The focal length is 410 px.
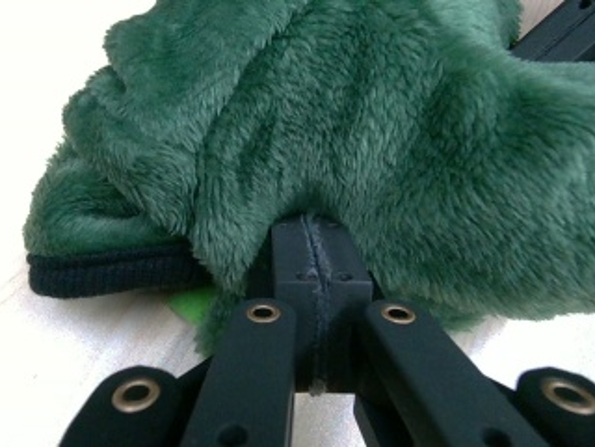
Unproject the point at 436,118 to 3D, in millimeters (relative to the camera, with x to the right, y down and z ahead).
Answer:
(30, -23, 89)

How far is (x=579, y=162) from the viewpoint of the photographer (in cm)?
7.5

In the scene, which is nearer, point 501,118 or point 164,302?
point 501,118

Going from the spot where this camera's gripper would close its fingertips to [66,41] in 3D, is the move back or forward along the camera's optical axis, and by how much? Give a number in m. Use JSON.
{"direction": "forward", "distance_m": 0.039}

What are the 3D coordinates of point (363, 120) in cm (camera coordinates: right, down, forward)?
(1.4, -2.3, 9.0)

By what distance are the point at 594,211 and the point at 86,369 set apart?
120mm

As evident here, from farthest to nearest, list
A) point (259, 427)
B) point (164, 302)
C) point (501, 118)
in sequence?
point (164, 302) > point (501, 118) > point (259, 427)

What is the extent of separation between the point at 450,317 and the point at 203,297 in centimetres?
6.1

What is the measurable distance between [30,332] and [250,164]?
7.5 cm

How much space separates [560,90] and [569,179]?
0.018 metres

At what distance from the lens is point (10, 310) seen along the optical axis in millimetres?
105

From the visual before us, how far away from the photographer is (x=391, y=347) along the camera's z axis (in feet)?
0.206

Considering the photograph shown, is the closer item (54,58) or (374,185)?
(374,185)

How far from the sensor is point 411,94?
0.295 feet

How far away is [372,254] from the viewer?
0.087 meters

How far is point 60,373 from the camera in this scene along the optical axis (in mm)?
100

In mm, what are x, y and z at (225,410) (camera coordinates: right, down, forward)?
(-9, 23, 50)

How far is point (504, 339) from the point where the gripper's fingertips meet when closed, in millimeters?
64

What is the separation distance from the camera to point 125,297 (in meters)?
0.111

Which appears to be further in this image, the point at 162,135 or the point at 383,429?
the point at 162,135

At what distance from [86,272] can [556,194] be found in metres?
0.104

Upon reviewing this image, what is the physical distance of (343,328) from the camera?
77 millimetres

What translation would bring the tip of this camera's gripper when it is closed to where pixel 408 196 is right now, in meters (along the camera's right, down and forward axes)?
(0.023, -0.014, -0.021)

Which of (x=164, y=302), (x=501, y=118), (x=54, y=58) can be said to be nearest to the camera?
(x=501, y=118)

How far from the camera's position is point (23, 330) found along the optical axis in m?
0.103

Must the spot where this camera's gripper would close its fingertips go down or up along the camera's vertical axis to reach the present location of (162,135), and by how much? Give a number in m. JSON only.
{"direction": "up", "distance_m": 0.027}
